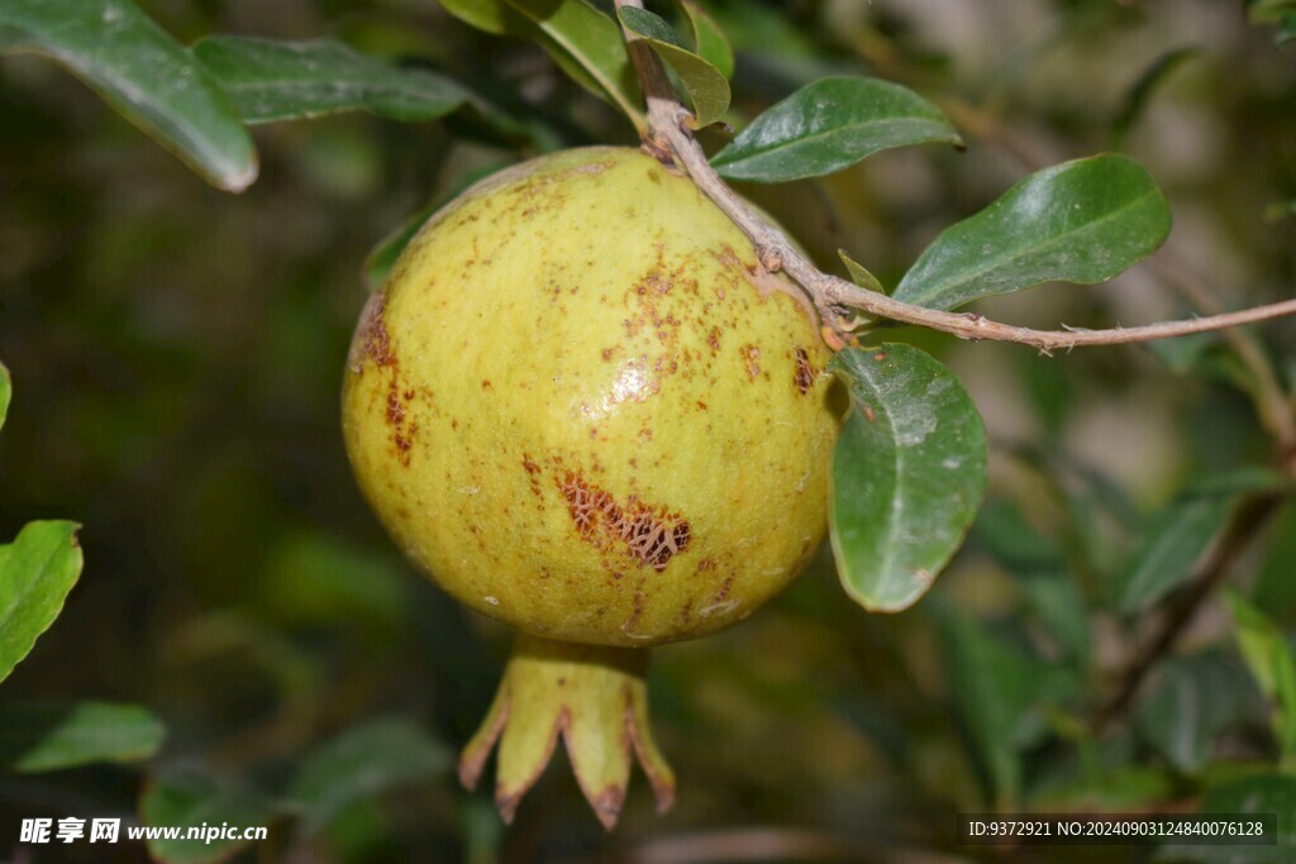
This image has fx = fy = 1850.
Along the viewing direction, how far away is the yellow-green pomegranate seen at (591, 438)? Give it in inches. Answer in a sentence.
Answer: From the lens, the yellow-green pomegranate seen at (591, 438) is about 10.7 inches away.
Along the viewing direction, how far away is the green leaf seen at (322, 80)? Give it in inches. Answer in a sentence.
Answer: From the lens, the green leaf seen at (322, 80) is about 13.1 inches away.
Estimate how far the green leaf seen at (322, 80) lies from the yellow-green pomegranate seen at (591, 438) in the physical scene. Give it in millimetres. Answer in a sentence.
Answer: Going straight from the yellow-green pomegranate seen at (591, 438) to the green leaf seen at (322, 80) covers 101 millimetres.
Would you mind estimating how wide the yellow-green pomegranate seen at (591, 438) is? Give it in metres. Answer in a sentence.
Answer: Edge to edge, the yellow-green pomegranate seen at (591, 438) spans 0.075 metres.
